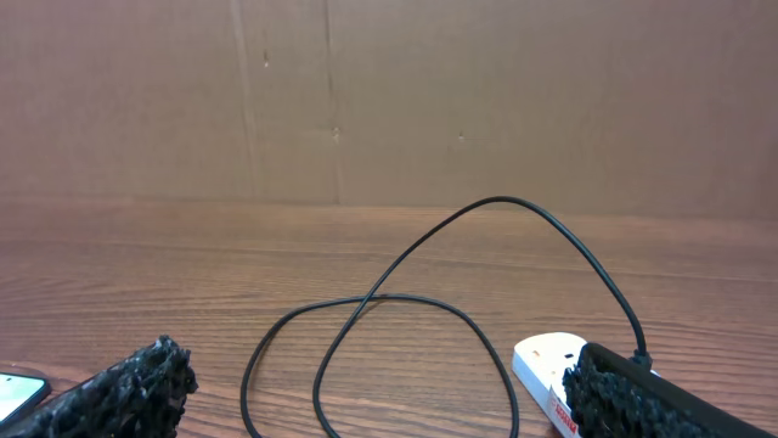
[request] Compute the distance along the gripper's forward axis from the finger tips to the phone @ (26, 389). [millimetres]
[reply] Approximately 153 millimetres.
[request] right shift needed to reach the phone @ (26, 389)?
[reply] No.
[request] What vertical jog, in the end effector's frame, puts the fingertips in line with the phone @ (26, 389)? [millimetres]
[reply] Down 183 millimetres.
